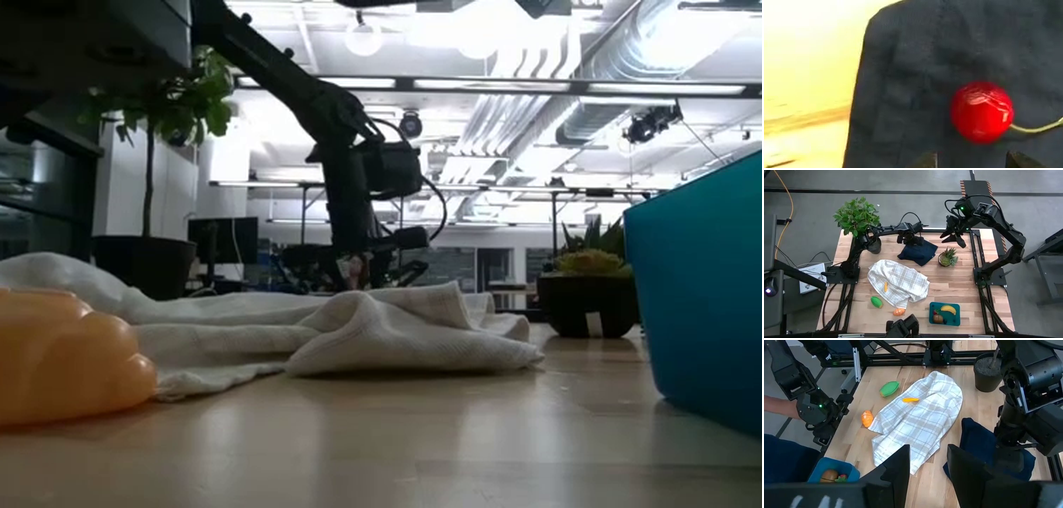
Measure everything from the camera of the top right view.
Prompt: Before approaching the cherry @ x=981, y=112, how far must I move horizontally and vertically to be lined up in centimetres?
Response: right by 0 cm, up by 2 cm

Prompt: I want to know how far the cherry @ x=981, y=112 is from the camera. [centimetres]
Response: around 10 cm

